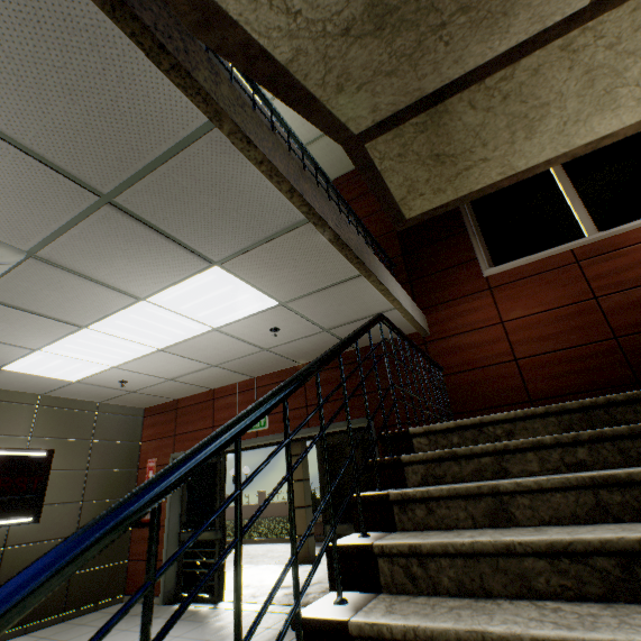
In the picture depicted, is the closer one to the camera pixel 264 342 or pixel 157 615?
pixel 264 342

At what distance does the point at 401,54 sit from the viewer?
2.82 meters

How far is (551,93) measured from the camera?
392cm

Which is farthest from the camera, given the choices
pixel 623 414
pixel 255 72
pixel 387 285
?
pixel 387 285

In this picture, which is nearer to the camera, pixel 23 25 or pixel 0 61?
pixel 23 25

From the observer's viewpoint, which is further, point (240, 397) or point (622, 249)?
point (240, 397)

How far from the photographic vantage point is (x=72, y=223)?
8.23ft

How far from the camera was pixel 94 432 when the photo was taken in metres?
6.62

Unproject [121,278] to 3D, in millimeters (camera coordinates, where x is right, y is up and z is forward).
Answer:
(-1791, 380, 3175)

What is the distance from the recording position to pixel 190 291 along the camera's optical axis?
3494mm

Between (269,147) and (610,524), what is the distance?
2406 mm

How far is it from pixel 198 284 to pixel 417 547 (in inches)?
109

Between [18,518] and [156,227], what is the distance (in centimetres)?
554

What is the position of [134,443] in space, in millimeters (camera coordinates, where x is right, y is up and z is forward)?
(-3760, -2468, 7226)

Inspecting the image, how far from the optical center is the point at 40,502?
5596 mm

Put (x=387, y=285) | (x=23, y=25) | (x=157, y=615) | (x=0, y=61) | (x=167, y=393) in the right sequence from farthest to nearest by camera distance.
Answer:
(x=167, y=393), (x=157, y=615), (x=387, y=285), (x=0, y=61), (x=23, y=25)

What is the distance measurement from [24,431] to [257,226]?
18.9ft

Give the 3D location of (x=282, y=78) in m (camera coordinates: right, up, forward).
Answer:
(-0.28, 1.77, 2.55)

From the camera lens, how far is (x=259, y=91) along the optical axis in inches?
115

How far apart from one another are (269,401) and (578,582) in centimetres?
118

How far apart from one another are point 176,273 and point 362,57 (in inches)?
90.8

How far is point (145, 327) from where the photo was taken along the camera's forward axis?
13.5ft

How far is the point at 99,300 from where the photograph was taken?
3.47 metres
